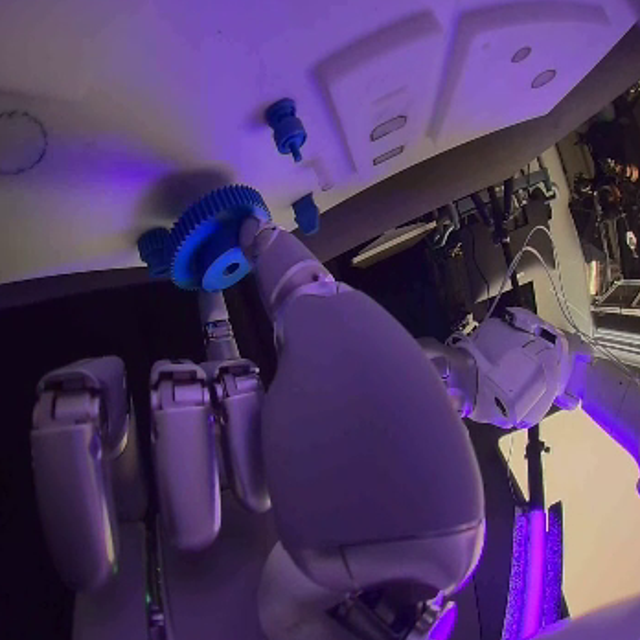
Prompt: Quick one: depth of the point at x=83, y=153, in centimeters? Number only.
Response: 5.2

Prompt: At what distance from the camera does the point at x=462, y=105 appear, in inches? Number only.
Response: 4.8

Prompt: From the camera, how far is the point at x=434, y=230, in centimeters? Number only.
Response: 150.6

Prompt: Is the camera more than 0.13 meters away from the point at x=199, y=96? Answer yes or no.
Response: no

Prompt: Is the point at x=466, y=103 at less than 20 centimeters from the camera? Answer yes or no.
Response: yes

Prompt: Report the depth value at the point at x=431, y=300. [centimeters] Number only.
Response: 243.8

